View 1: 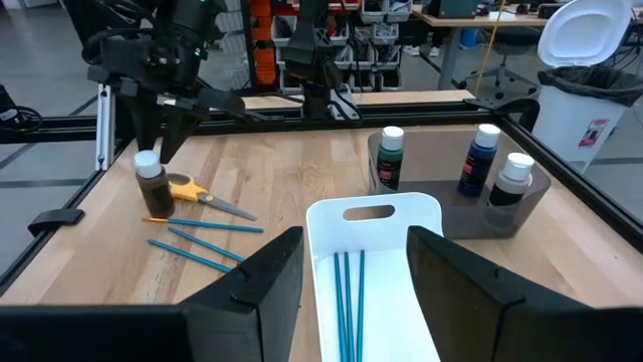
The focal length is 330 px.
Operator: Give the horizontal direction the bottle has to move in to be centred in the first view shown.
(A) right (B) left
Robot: (A)
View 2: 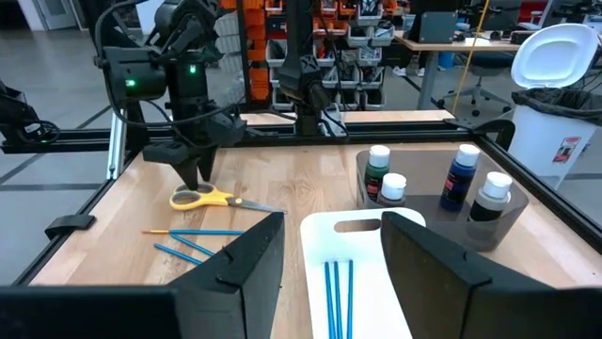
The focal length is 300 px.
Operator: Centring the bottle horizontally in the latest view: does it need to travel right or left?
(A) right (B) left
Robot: (B)
